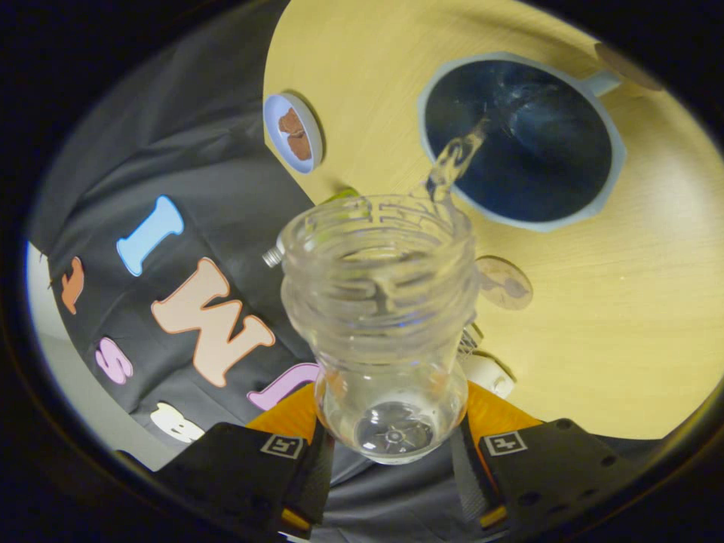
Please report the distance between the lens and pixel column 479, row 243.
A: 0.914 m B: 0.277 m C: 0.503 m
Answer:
B
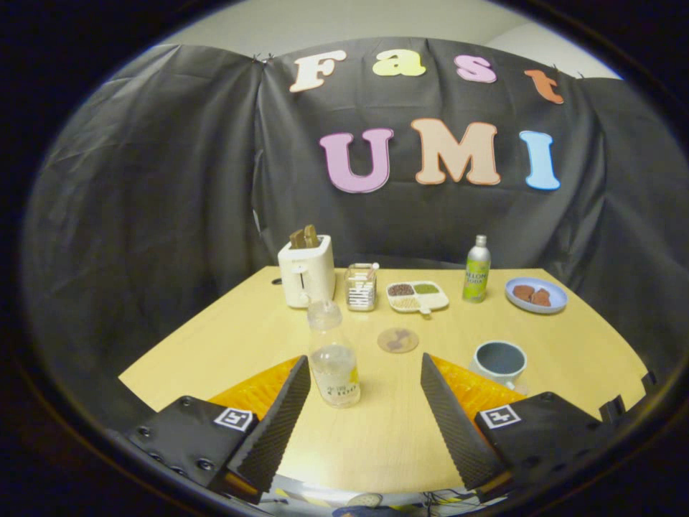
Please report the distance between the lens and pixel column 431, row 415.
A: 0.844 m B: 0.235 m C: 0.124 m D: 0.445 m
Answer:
B
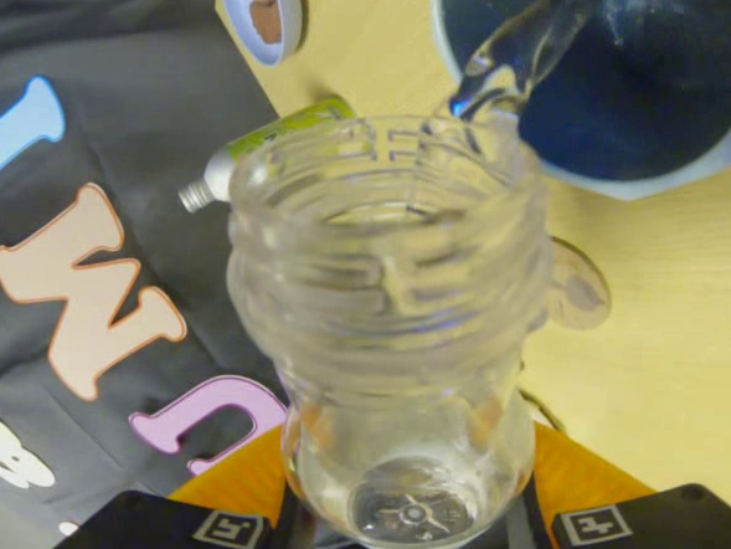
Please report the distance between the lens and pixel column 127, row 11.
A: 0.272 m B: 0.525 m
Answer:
B
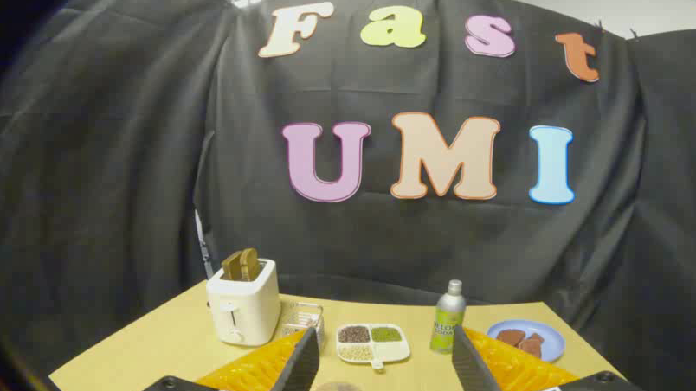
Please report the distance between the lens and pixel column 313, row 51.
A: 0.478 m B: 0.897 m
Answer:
B
